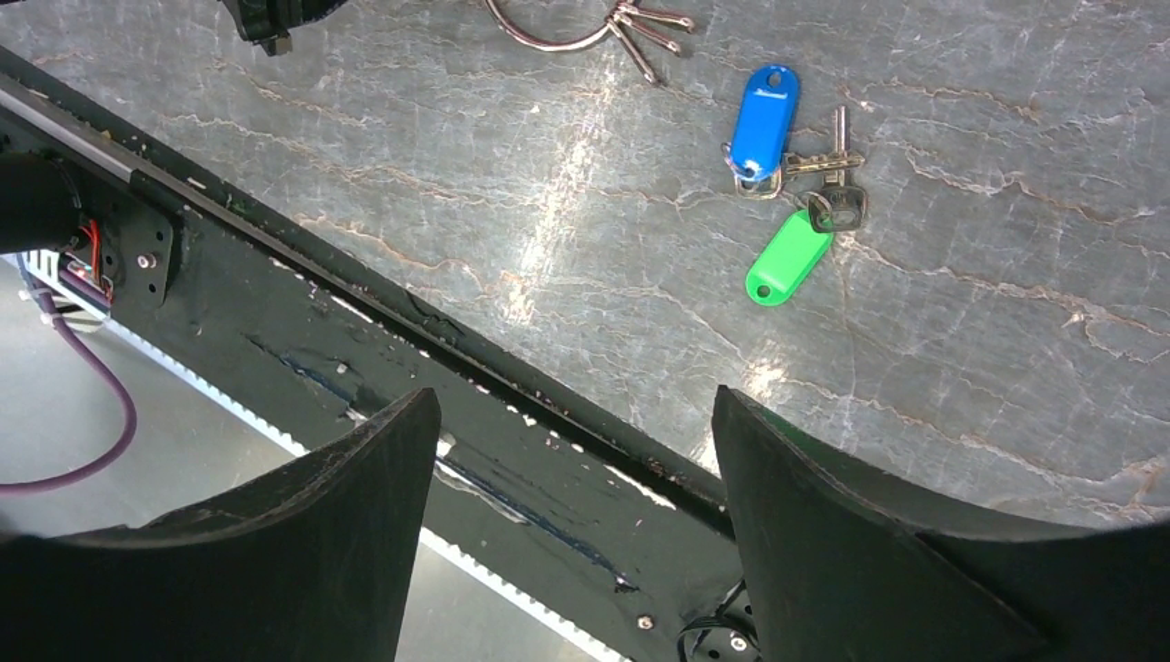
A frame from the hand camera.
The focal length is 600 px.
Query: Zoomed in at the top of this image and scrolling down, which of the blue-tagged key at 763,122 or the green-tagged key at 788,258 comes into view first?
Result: the blue-tagged key
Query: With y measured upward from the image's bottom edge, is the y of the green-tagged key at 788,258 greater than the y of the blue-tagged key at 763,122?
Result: no
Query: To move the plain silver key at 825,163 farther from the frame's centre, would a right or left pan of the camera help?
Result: left
